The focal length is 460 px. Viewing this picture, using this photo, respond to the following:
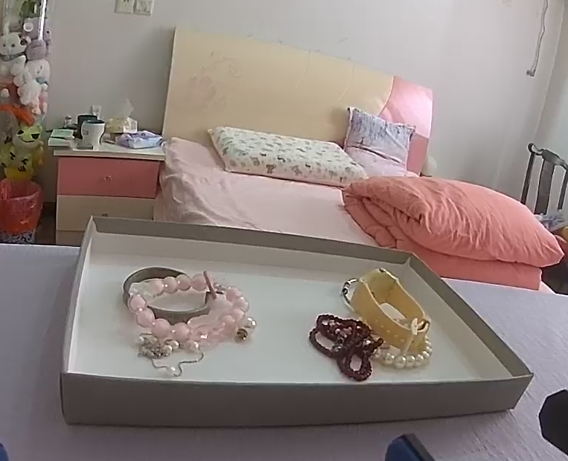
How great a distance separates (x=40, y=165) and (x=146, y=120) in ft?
1.828

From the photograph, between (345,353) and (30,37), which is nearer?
(345,353)

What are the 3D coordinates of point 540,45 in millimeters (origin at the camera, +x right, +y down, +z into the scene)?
(1896, -1402, 2746)

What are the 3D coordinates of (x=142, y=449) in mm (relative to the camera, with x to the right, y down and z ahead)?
(-68, 108, 200)

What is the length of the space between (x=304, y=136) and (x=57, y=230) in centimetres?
130.0

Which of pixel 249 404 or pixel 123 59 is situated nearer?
pixel 249 404

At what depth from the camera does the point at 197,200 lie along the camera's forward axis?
1.492m

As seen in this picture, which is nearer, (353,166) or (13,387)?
(13,387)

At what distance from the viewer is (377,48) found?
2.384 m

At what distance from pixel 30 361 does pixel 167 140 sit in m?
1.949

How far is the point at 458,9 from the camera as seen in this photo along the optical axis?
2.451m

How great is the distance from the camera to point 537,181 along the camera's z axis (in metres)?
2.634

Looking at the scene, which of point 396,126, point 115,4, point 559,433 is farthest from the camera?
point 396,126

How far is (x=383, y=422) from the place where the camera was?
267 millimetres

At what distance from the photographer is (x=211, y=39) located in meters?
2.029

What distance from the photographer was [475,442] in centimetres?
27.0

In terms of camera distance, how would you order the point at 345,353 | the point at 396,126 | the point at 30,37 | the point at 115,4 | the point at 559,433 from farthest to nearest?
the point at 396,126 > the point at 115,4 > the point at 30,37 > the point at 345,353 > the point at 559,433

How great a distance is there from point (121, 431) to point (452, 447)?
20.6 cm

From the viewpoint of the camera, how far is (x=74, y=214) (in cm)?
182.5

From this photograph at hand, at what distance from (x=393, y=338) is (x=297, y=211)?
1.281m

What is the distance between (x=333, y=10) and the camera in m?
2.223

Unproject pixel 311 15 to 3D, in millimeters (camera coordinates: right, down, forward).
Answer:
(183, -1120, 2198)

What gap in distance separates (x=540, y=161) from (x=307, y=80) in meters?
1.543
